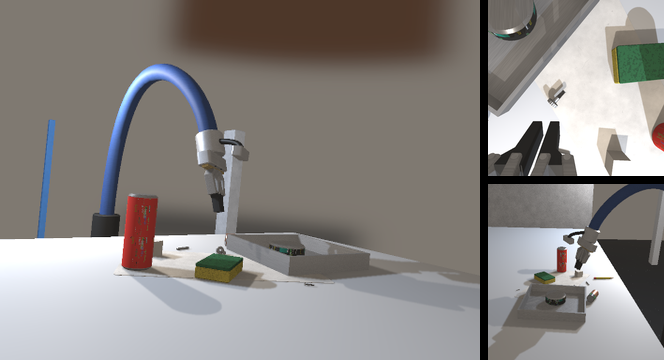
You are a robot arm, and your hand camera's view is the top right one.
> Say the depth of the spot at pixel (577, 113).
Somewhere near 22.8 centimeters.
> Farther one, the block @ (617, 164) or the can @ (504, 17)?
The farther one is the block.
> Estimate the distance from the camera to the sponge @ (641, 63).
Roughly 21.2 centimeters from the viewpoint.
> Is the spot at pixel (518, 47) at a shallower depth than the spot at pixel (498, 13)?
nope
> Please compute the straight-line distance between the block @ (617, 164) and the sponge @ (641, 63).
approx 17.4 centimeters
